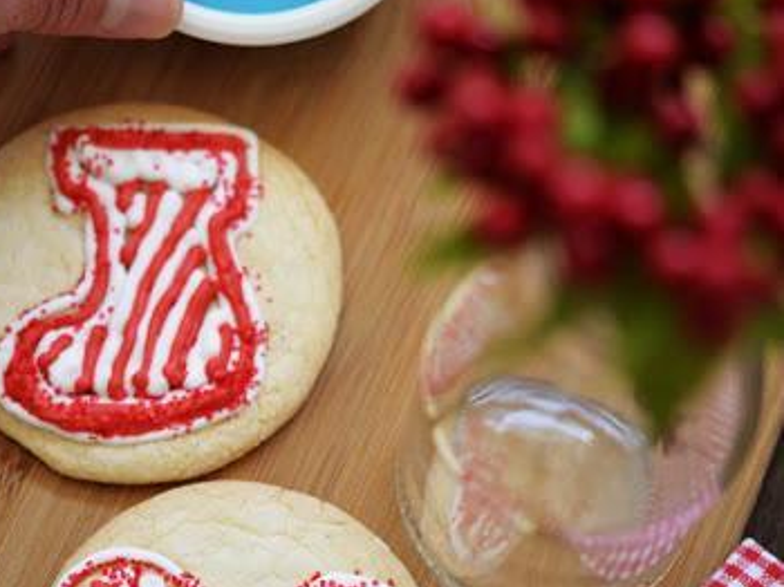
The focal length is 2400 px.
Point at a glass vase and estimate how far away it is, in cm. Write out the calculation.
Location: (554, 460)
Opposite edges: (424, 348), (675, 554)
Apparent size = sqrt((675 - 424)^2 + (554 - 348)^2) = 325 px
True size: about 5.4 cm
Depth = focal length * true size / apparent size = 2400 * 5.4 / 325 = 39.9 cm
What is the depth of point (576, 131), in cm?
30.5
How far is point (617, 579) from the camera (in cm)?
41.2
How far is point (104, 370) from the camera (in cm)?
42.5
